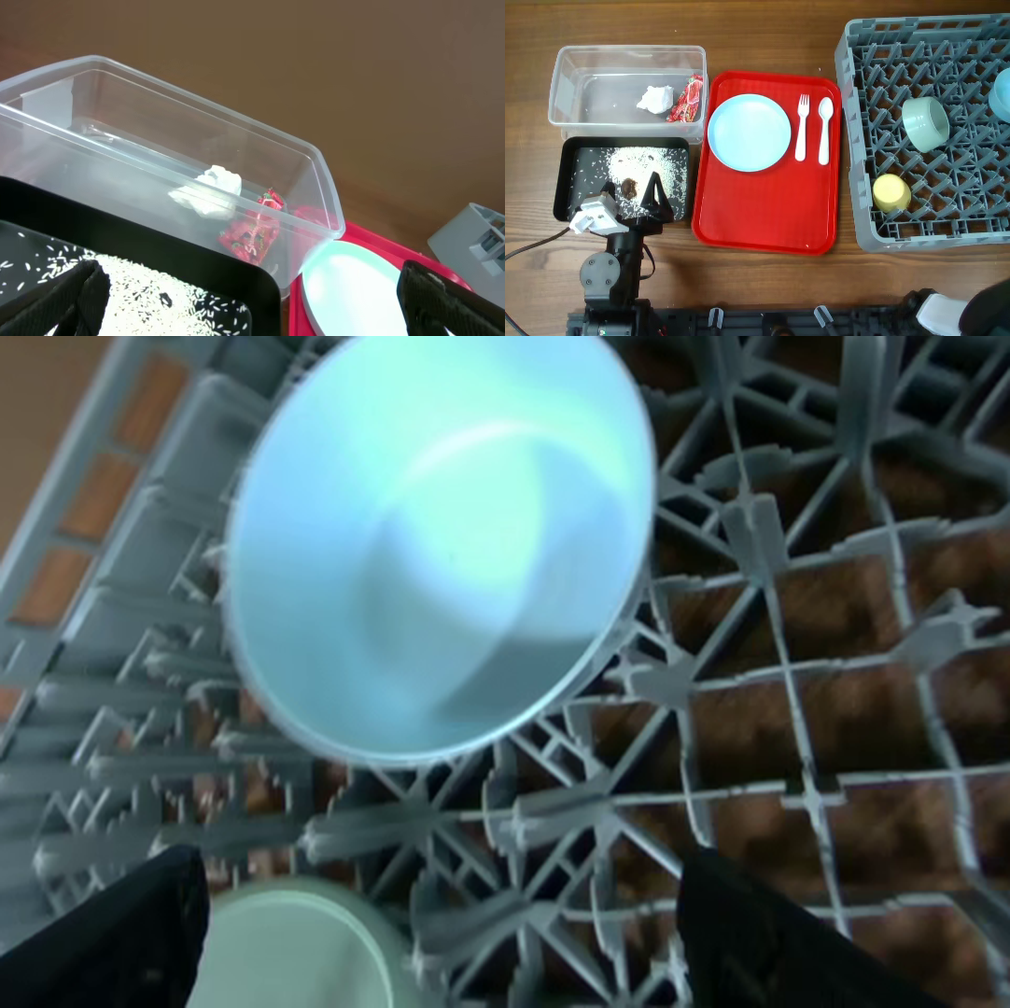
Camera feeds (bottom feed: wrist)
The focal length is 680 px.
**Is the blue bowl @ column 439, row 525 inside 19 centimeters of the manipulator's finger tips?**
yes

